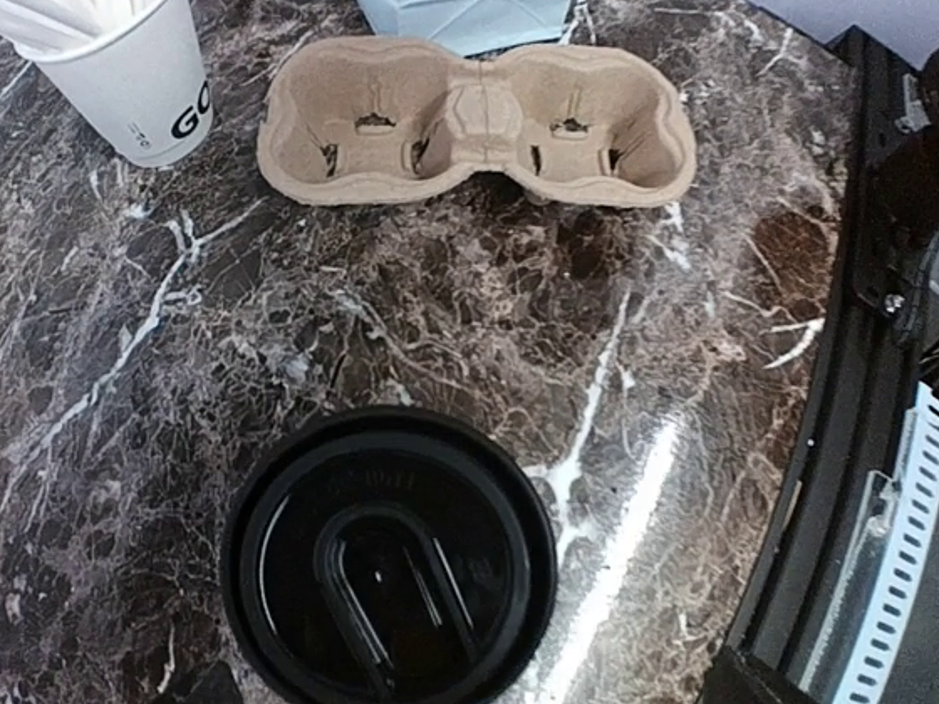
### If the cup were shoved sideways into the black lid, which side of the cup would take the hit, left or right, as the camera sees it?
Right

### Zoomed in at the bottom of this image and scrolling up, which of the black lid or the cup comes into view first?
The black lid

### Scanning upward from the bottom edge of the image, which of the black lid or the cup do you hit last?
The cup

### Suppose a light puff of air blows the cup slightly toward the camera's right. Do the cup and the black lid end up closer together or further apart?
Closer together

